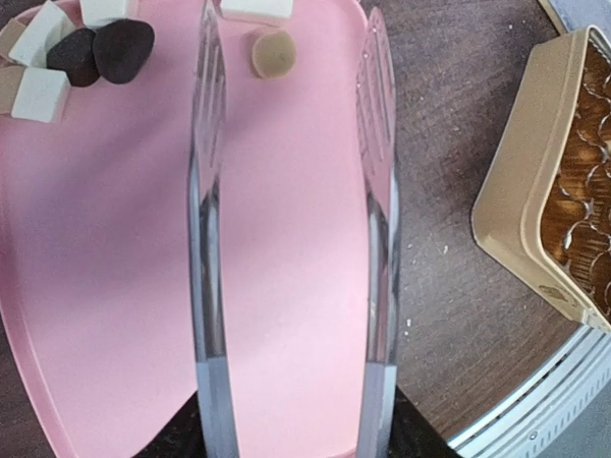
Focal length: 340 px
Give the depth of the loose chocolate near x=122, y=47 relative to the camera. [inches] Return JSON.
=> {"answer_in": 5.3}
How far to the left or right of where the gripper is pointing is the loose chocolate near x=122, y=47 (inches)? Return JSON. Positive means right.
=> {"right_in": -3.3}
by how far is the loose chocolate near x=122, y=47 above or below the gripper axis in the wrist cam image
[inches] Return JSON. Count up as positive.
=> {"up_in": 4.2}
